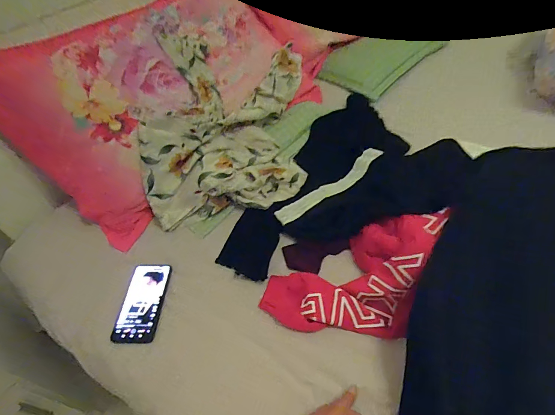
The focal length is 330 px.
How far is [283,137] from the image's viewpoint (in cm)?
86.3

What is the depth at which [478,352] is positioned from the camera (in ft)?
1.420

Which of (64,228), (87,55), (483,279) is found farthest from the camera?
(64,228)

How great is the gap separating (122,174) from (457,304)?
0.683 m

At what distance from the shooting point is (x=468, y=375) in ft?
1.404

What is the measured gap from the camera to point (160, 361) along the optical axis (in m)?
0.595

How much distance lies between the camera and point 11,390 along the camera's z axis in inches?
30.53

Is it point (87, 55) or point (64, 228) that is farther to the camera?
point (64, 228)

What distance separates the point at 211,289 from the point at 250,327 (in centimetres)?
11.3

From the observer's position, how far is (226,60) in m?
0.793

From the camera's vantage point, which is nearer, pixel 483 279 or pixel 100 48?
pixel 483 279

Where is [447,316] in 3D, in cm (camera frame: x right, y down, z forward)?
(23.8, 15.4, 47.0)

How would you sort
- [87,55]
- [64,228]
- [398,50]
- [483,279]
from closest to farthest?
[483,279] < [87,55] < [64,228] < [398,50]

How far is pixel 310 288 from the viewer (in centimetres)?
62.8

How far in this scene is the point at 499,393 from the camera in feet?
1.317

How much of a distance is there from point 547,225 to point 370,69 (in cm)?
70.8

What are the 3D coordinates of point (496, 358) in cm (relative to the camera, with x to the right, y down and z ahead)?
(27.5, 19.0, 42.0)

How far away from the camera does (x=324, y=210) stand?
0.712 meters

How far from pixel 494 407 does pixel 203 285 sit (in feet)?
1.629

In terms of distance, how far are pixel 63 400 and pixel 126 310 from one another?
1.632 feet

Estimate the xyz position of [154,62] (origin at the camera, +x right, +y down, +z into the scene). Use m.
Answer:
(-0.266, -0.315, 0.727)

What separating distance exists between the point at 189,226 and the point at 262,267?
0.202 meters

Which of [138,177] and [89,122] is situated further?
[138,177]
